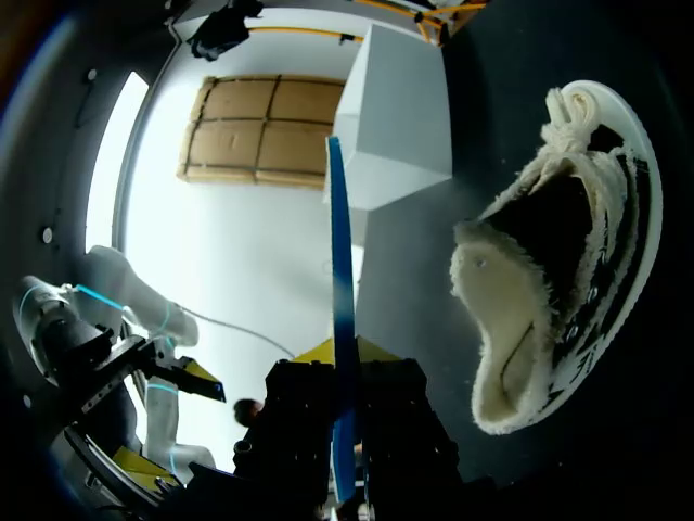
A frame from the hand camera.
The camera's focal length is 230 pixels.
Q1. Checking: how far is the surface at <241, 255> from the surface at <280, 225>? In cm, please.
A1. About 33 cm

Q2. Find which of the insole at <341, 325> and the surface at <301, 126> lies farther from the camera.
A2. The surface at <301, 126>

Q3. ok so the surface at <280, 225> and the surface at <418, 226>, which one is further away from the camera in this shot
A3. The surface at <280, 225>

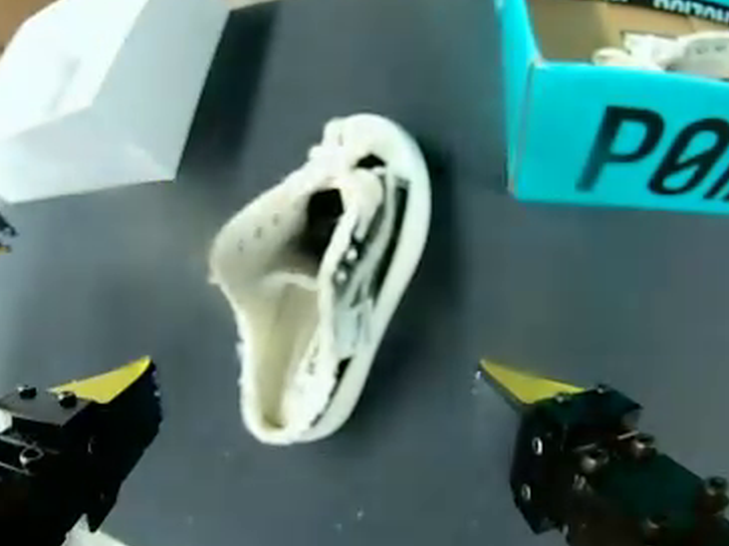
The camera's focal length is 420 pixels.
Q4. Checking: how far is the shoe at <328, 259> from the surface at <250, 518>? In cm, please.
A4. About 23 cm

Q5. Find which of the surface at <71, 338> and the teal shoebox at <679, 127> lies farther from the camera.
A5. The surface at <71, 338>

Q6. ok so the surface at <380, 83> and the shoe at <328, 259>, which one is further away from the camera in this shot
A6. The surface at <380, 83>

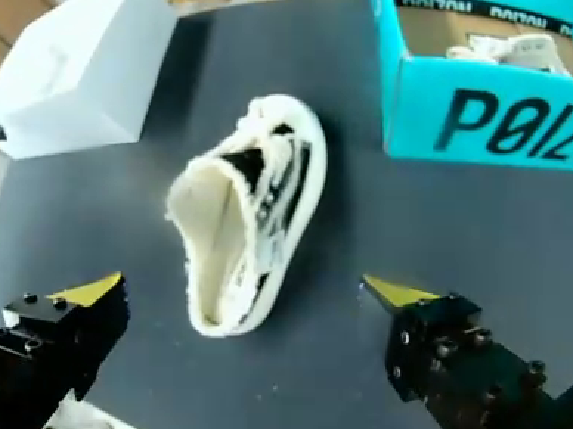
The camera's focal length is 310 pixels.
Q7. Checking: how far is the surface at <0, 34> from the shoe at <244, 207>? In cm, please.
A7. About 148 cm

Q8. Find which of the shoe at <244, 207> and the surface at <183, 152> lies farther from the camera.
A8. The surface at <183, 152>

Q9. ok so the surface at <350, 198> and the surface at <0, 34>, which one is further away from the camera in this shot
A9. The surface at <0, 34>

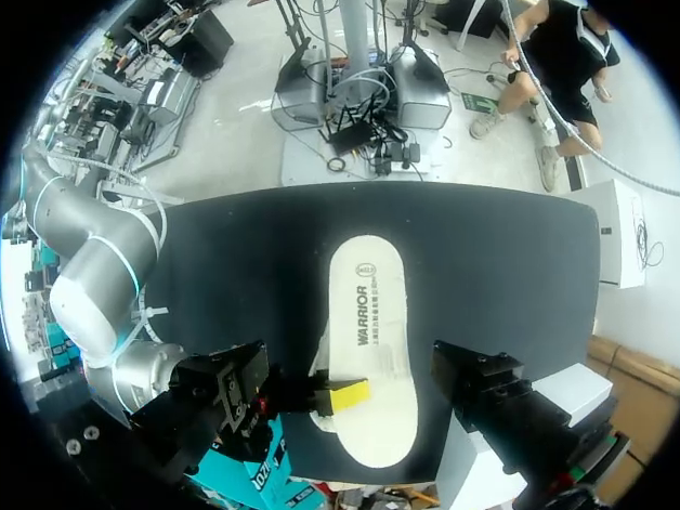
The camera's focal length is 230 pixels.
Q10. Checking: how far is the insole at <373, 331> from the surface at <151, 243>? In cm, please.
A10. About 56 cm

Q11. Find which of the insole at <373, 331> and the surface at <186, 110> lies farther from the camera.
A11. The surface at <186, 110>

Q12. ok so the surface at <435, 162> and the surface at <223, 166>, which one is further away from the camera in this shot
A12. The surface at <223, 166>

